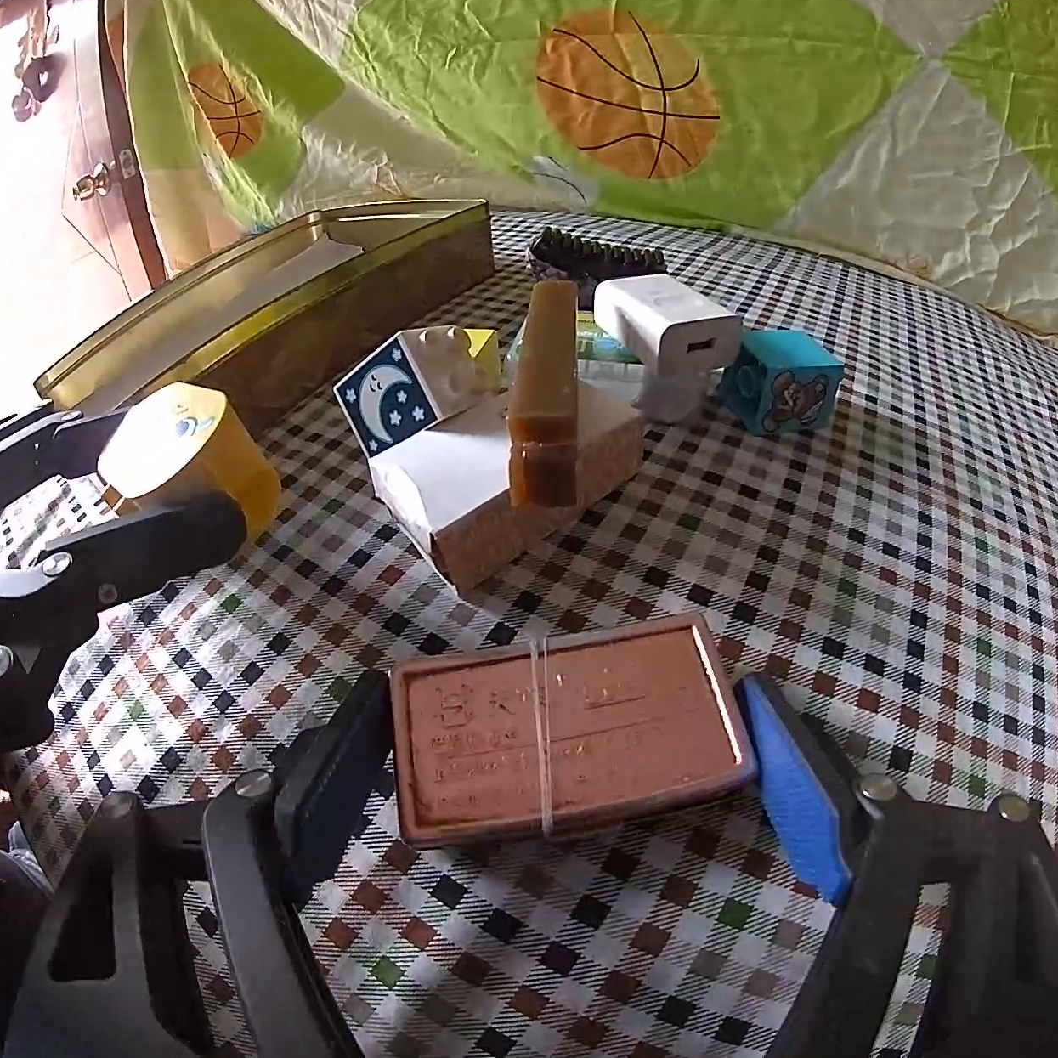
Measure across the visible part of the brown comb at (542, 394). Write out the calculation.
Physical size ≈ 1.6 cm
Edges: (511, 394), (578, 395)
Apparent size = √((578 − 511)² + (395 − 394)²) = 67 px
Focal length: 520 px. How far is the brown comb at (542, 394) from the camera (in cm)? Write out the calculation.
Depth = focal length × physical size ÷ apparent size = 520 × 1.6 ÷ 67 = 12.4 cm
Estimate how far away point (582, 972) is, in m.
0.079
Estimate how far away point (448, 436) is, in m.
0.152
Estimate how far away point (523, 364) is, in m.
0.132
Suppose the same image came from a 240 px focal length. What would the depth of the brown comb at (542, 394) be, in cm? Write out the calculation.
Depth = focal length × physical size ÷ apparent size = 240 × 1.6 ÷ 67 = 5.7 cm
